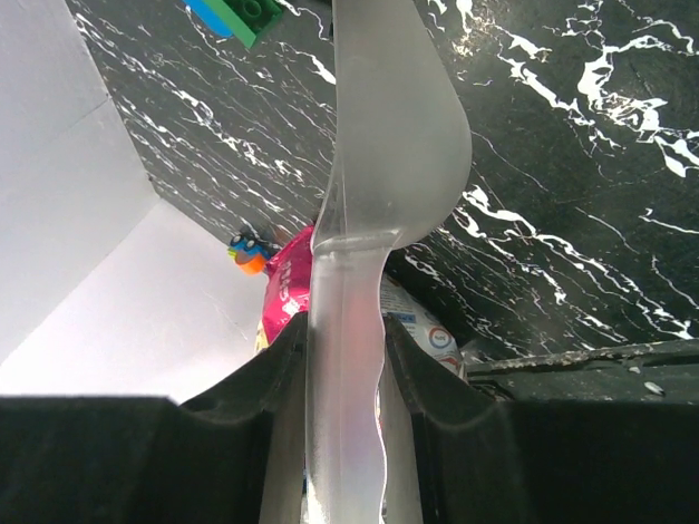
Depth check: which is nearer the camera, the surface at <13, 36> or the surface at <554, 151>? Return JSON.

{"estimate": "surface at <554, 151>"}

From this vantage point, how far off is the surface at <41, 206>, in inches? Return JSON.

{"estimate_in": 28.1}

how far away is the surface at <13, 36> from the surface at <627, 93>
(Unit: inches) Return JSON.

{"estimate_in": 24.2}

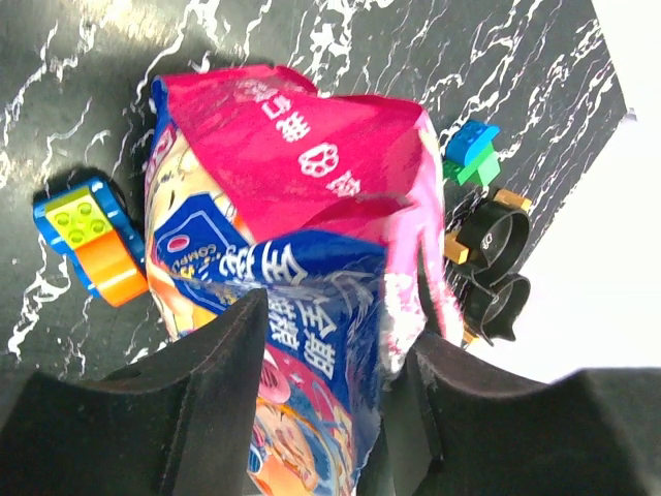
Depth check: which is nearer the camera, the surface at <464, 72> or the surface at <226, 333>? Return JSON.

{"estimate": "surface at <226, 333>"}

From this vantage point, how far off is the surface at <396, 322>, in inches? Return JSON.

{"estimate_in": 4.0}

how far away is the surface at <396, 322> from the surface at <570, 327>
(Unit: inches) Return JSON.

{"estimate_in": 29.9}

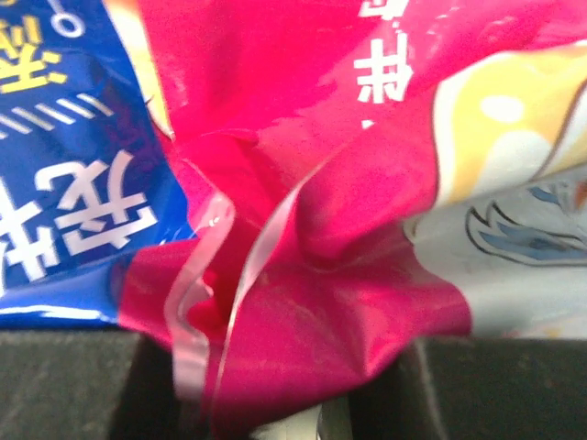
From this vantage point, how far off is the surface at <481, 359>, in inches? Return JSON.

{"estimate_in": 1.3}

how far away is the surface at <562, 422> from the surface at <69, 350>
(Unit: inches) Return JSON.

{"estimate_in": 1.7}

